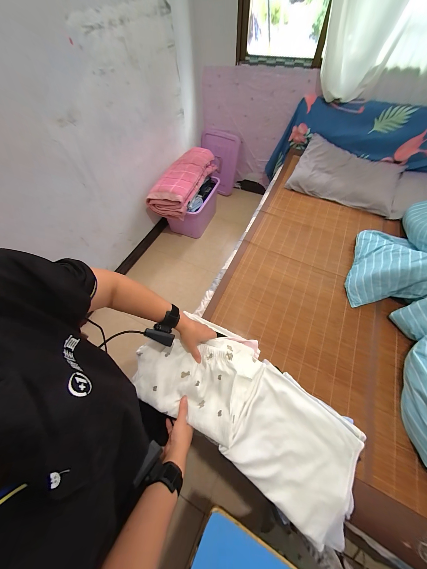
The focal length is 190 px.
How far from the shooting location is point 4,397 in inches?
5.35

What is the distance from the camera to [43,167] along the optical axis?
2.926ft

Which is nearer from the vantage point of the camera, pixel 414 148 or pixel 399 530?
pixel 399 530

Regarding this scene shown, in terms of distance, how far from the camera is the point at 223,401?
0.455 meters

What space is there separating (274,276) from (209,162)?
46.82 inches

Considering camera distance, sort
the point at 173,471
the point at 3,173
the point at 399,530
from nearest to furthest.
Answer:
the point at 173,471
the point at 399,530
the point at 3,173

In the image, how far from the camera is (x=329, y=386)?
0.770 m

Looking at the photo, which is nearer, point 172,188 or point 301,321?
point 301,321

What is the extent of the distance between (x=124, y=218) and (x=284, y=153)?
4.513 ft

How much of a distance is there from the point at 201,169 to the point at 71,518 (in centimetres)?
171.4

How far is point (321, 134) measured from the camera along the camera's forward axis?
133.7 cm

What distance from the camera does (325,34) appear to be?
3.599ft

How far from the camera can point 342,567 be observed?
0.537 metres

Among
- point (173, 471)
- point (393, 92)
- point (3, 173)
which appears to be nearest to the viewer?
point (173, 471)

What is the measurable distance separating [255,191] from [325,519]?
2.237m

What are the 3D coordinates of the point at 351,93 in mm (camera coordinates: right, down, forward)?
(850, -1182, 1166)

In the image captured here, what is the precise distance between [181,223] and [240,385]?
144.8cm

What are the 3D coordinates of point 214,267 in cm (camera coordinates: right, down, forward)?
(1.2, -14.0, 158.3)

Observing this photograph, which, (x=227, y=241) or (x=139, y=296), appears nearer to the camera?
(x=139, y=296)

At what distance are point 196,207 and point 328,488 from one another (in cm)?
158.3

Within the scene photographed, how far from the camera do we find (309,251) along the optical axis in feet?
3.642

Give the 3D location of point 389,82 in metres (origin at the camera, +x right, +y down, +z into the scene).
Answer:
(1.020, -1.174, 1.096)

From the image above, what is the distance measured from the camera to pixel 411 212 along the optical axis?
3.579 ft
